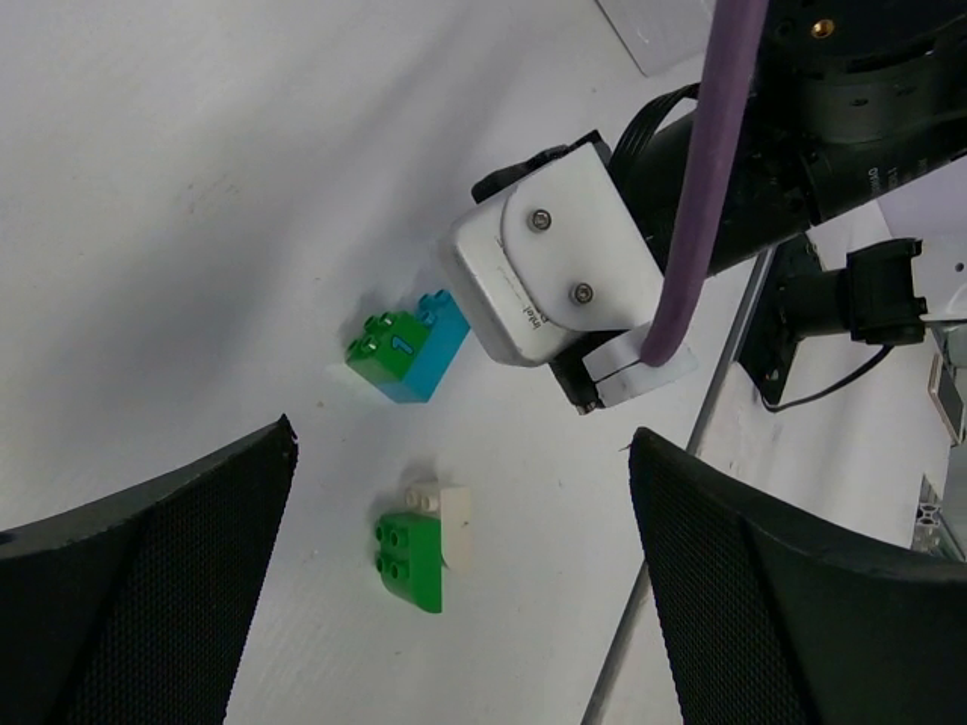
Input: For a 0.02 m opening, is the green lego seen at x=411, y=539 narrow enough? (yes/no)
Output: no
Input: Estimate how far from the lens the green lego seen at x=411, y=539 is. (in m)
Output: 0.296 m
